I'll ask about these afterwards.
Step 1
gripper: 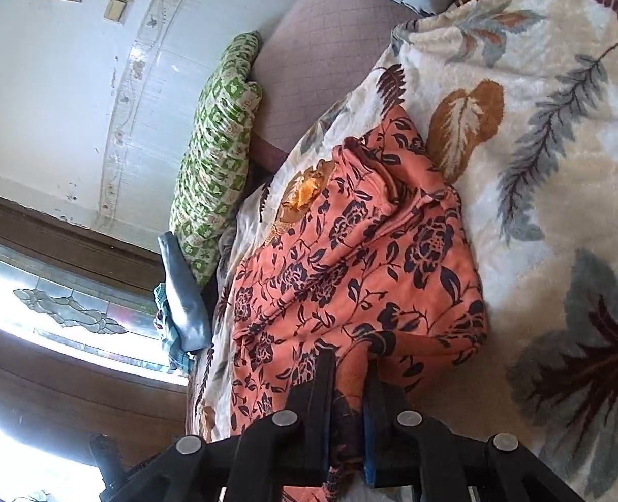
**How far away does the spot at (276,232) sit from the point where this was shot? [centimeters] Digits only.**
58

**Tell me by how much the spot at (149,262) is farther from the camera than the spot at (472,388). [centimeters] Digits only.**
120

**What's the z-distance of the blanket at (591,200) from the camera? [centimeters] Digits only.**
15

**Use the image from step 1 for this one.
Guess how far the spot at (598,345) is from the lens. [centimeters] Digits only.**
12

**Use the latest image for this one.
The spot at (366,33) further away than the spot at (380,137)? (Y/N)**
Y

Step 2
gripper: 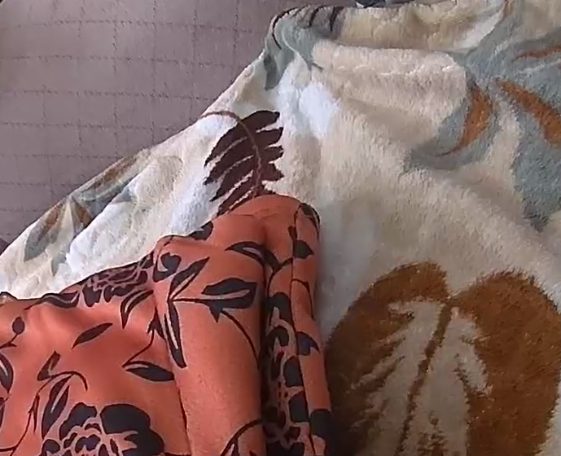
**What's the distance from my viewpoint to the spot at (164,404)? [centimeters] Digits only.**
17

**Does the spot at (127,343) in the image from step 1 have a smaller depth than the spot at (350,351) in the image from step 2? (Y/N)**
N

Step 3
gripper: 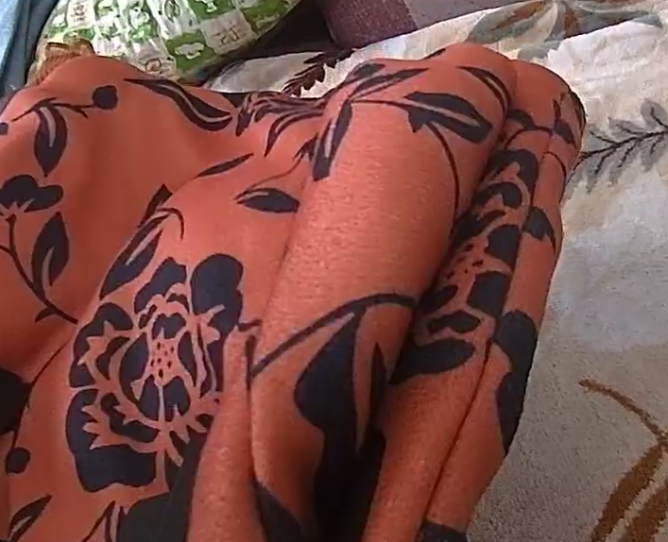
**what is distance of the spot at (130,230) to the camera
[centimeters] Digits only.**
20

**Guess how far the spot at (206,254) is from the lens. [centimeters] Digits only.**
14

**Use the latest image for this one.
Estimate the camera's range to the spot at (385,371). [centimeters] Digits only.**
9

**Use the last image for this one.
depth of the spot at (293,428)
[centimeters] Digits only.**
8

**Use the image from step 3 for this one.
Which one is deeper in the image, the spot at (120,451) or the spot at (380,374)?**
spot at (120,451)

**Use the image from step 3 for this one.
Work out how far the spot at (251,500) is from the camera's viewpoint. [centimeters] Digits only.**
8

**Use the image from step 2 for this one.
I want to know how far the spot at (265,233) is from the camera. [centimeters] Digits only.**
22

